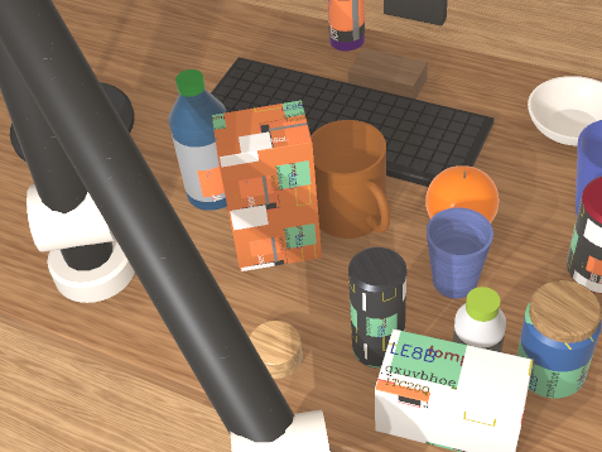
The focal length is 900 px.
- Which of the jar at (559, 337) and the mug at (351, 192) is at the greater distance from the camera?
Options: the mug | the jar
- the mug
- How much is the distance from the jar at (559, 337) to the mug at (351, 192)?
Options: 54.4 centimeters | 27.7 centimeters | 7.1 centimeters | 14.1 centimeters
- 27.7 centimeters
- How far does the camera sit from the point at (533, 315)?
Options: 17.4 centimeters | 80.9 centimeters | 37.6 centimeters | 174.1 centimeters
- 80.9 centimeters
